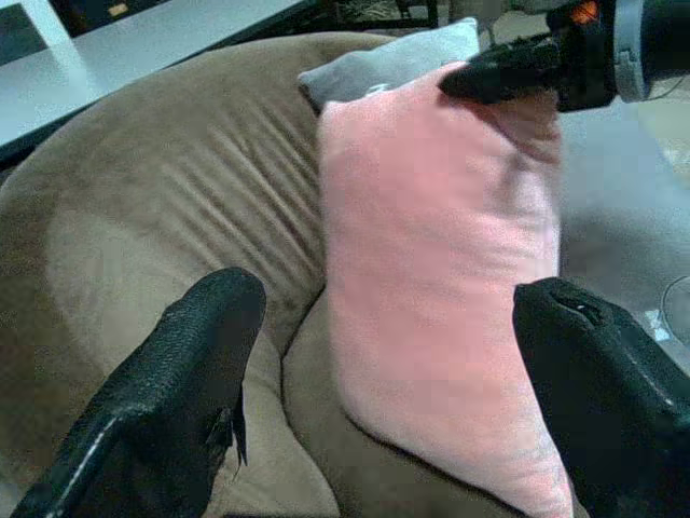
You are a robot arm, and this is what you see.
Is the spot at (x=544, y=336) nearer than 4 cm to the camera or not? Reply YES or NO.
NO
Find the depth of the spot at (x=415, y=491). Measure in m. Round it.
0.46 m
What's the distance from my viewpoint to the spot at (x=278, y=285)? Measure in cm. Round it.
61 cm
